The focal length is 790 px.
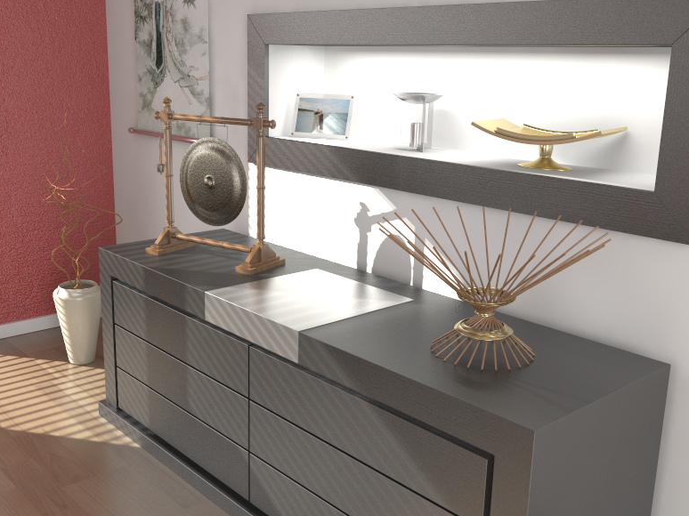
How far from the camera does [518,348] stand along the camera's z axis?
5.86 feet

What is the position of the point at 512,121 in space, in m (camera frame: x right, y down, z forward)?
(0.48, -0.39, 2.29)

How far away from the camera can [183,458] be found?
237cm

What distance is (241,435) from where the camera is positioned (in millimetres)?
2106

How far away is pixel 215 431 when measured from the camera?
2203 mm

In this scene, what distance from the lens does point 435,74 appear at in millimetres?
2473

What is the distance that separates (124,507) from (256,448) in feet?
1.49

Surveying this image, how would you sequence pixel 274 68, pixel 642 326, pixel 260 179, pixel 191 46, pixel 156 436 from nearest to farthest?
pixel 642 326 → pixel 260 179 → pixel 156 436 → pixel 274 68 → pixel 191 46

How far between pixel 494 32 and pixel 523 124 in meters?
0.31

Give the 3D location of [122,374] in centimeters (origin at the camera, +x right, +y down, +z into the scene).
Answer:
(-74, 39, 260)

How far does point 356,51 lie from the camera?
8.90ft

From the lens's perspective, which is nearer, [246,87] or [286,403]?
[286,403]

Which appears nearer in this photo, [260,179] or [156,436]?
[260,179]

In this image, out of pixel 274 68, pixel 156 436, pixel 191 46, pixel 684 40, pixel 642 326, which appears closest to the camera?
pixel 684 40

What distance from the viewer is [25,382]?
298 centimetres

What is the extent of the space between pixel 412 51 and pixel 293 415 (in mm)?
1256

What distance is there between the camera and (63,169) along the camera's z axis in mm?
3491

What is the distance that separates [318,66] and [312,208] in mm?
563

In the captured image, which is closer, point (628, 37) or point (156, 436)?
point (628, 37)

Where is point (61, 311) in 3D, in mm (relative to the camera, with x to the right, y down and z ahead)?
(-1117, 213, 3084)

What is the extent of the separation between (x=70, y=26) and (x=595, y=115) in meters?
2.34

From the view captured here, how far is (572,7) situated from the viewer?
1.81 m

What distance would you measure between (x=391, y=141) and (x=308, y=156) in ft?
0.96
